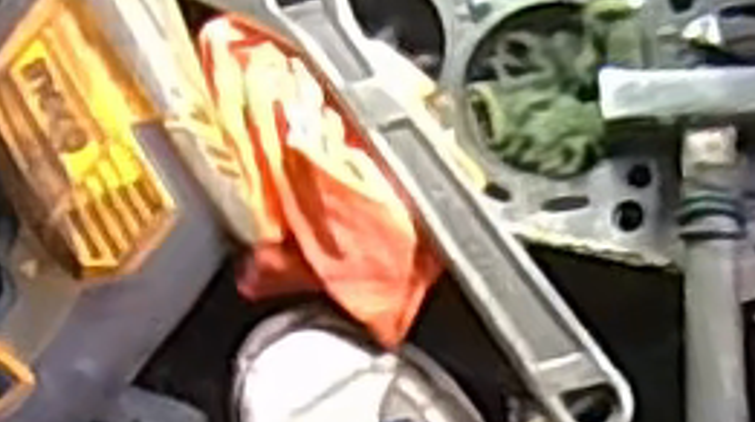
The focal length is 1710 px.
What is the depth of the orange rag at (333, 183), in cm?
67.8
